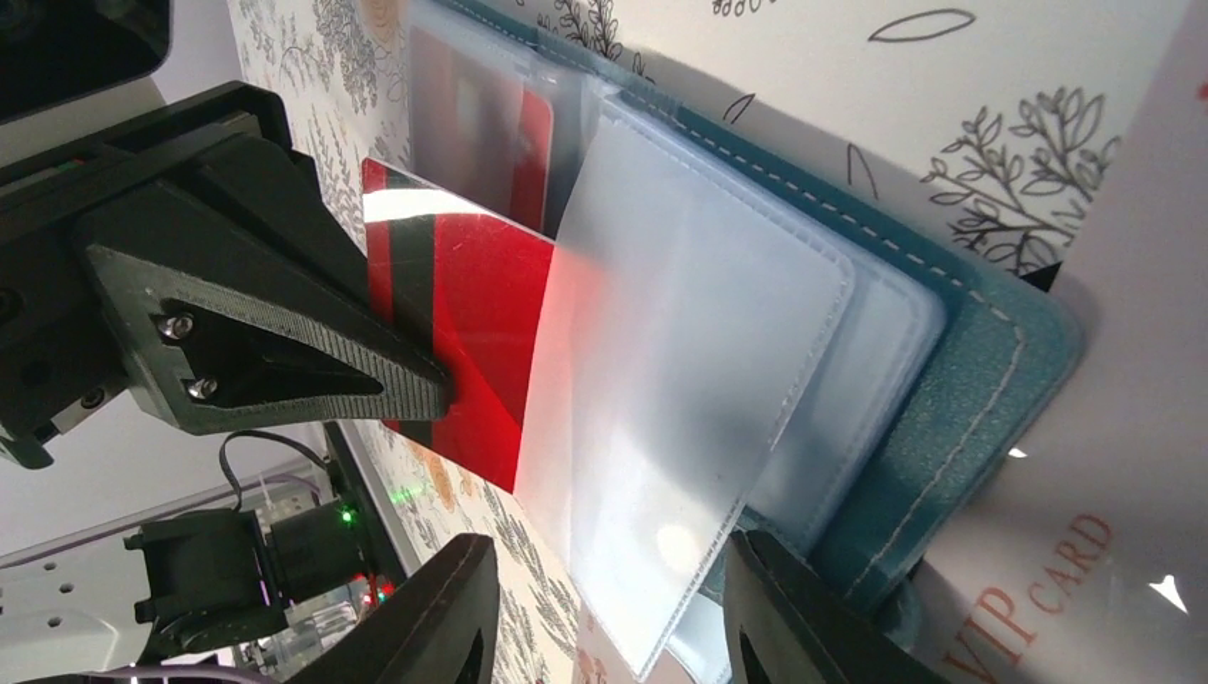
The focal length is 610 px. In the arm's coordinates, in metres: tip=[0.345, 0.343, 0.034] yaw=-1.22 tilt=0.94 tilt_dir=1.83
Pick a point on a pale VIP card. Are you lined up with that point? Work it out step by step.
Pale VIP card: at (1063, 580)
Spot straight below the gripper: (686, 531)
Offset right in the picture ≈ 0.048 m
Offset up in the picture ≈ 0.018 m (measured parallel to the ground, though from here the point appears below the landing spot)
Picture right, in the arm's axes = (cos(yaw), sin(yaw)) = (cos(-1.22), sin(-1.22)) = (0.344, -0.939)
Picture up, in the arm's axes = (-sin(yaw), cos(yaw)) = (0.939, 0.344)
Move = offset right × picture right + offset up × picture up = 0.048 × (0.344, -0.939) + 0.018 × (0.939, 0.344) = (0.033, -0.039) m
Goal = tip + move = (0.345, 0.343) + (0.033, -0.039) = (0.378, 0.304) m
Distance to move = √(0.033² + (-0.039)²) = 0.051 m
Lined up (within 0.02 m)? 0.051 ≥ 0.02, so no
